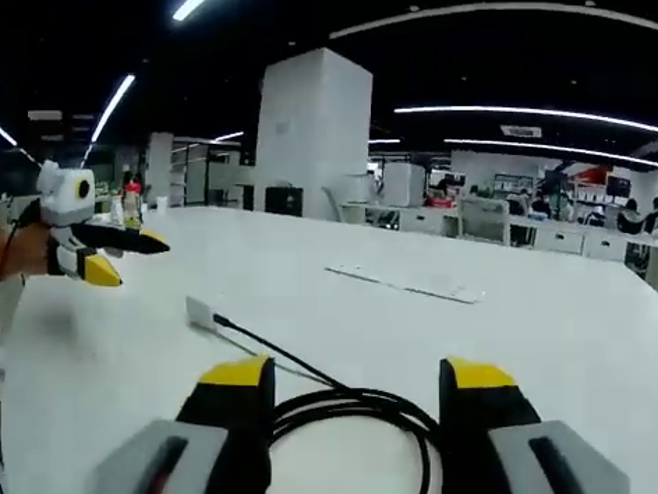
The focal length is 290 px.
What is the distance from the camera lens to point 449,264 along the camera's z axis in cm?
63.8

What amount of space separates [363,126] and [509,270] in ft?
11.197

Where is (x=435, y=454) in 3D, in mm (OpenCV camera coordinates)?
(66, 138, 149)

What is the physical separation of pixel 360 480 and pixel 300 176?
3272mm

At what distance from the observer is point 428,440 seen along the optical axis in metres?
0.163

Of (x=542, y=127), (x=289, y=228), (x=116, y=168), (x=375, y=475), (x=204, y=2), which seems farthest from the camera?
(x=116, y=168)

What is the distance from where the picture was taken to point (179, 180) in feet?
18.944

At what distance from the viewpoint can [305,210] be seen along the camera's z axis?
128.72 inches

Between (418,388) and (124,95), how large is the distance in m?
5.960

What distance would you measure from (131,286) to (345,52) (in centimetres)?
373.6

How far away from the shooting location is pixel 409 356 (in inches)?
10.87

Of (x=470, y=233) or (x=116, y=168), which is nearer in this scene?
(x=470, y=233)

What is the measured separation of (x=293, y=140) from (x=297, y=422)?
11.119 feet

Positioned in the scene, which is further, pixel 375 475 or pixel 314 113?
pixel 314 113

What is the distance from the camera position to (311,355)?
0.919 feet

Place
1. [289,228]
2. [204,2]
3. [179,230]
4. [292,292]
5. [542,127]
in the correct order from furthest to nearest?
[542,127] > [204,2] > [289,228] > [179,230] > [292,292]

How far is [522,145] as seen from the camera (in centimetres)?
434.4

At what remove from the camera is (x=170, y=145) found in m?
5.647

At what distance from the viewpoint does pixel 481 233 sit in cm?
190.7

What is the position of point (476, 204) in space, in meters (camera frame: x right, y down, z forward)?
(1.037, -0.297, 1.885)

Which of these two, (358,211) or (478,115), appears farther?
(478,115)

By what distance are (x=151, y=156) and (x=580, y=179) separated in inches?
342.58

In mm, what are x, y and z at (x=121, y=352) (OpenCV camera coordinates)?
(-216, 110, 235)
